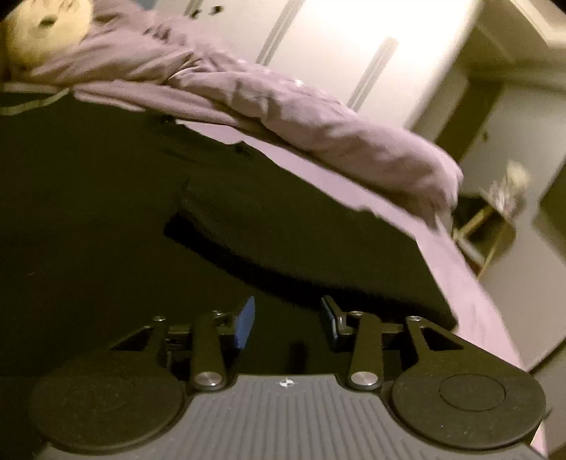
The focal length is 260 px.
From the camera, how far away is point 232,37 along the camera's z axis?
61.79 inches

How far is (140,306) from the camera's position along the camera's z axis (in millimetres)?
133

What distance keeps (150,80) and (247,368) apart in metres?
0.621

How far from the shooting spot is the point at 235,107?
0.518 meters

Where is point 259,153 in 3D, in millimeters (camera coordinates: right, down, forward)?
(-45, -139, 406)

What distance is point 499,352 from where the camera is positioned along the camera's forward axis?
0.932 ft

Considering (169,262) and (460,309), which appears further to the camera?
(460,309)

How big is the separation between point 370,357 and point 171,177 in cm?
26.0

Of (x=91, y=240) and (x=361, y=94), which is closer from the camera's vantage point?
(x=91, y=240)

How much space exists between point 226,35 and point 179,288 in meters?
2.186

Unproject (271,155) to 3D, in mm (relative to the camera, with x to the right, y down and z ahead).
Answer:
(-29, -158, 478)

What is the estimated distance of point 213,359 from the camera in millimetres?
65

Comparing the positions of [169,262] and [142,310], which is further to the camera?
[169,262]

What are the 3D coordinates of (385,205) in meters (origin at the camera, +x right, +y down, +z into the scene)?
(0.215, -0.073, 0.541)

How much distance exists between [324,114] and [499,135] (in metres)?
2.609

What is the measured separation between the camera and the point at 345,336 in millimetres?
89

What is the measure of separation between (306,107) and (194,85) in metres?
0.256

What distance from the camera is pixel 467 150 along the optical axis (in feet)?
7.730

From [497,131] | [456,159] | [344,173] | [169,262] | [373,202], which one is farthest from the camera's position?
[456,159]

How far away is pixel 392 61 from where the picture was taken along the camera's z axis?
60.29 inches

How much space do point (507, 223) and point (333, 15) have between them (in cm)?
204.3

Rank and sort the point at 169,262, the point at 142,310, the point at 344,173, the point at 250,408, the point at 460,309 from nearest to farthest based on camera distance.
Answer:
the point at 250,408, the point at 142,310, the point at 169,262, the point at 460,309, the point at 344,173

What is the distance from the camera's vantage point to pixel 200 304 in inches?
6.12
